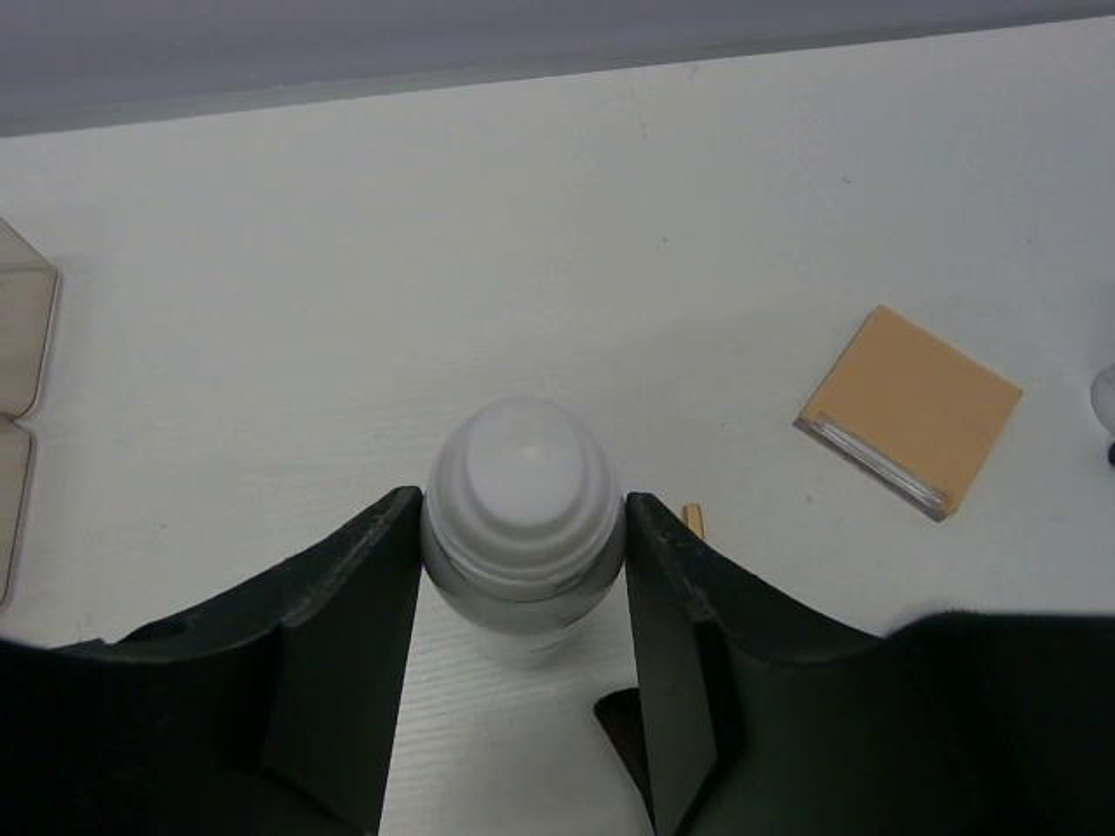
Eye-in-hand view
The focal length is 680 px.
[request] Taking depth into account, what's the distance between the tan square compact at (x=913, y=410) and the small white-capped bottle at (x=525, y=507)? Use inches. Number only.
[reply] 8.7
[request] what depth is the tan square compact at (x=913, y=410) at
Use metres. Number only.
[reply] 0.269
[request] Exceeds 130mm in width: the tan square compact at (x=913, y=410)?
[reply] no
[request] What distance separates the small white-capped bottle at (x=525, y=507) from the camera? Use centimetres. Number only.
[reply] 10.7
